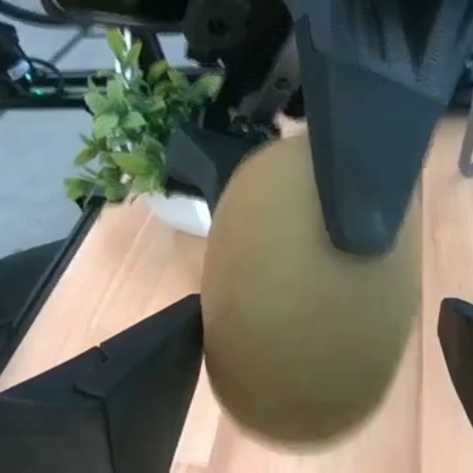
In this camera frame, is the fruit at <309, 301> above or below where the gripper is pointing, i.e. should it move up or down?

Up

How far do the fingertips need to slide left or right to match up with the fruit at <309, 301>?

Left by 7 millimetres

